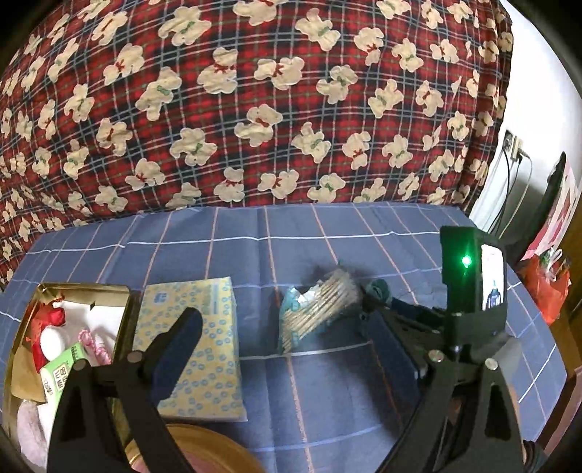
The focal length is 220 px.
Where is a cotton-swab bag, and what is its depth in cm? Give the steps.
Position in the image: (318, 309)
Opposite edges: (279, 327), (353, 277)
Apparent size = √((353 − 279)² + (327 − 277)²) = 89 px
Real size ≈ 9.6 cm
Depth = focal length × real size ÷ apparent size = 220 × 9.6 ÷ 89 = 23.7 cm
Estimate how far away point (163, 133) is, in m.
0.274
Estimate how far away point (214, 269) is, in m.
0.283
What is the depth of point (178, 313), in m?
0.166
